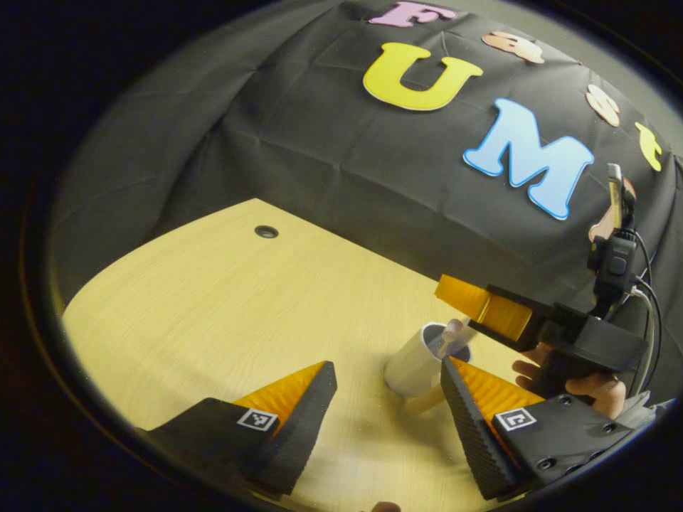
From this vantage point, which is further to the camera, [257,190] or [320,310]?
[257,190]

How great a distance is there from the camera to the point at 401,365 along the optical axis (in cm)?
26.0

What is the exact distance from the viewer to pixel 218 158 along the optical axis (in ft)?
2.402

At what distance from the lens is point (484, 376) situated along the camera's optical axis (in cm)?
9.4

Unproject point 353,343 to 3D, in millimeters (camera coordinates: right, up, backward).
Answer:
(14, -152, -325)

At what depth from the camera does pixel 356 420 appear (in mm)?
202

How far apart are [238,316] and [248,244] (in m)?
0.218

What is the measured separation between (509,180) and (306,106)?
0.685 m

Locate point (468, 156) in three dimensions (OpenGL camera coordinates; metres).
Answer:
(0.345, 0.328, -0.515)

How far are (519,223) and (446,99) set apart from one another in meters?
0.496

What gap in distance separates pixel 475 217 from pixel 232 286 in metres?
0.640

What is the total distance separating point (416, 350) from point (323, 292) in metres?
0.218

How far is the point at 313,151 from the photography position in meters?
0.638

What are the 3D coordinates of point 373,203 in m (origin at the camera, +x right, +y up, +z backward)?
(0.091, 0.177, -0.644)

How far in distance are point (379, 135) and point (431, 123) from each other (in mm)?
158

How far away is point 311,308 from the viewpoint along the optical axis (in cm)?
36.7

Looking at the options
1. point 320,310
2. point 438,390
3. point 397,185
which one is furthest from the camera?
point 397,185

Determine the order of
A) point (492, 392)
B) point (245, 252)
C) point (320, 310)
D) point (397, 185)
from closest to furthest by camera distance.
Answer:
1. point (492, 392)
2. point (320, 310)
3. point (245, 252)
4. point (397, 185)

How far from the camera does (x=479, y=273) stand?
0.629m

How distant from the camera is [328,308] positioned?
383mm

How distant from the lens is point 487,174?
1.695ft

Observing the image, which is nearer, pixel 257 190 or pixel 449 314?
pixel 449 314
